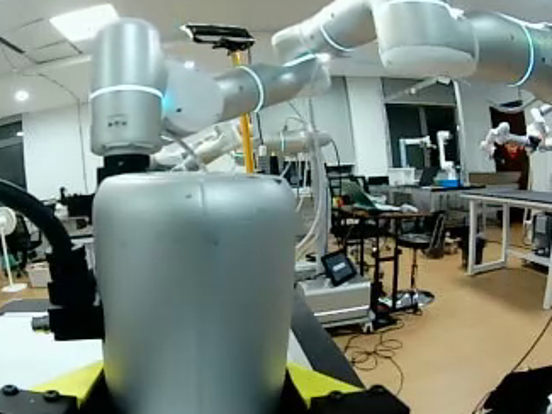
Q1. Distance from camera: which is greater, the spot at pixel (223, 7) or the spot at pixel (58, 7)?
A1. The spot at pixel (223, 7).

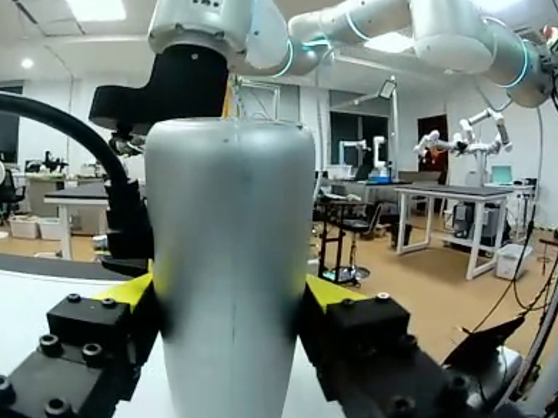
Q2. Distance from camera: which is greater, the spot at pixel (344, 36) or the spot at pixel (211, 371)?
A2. The spot at pixel (344, 36).

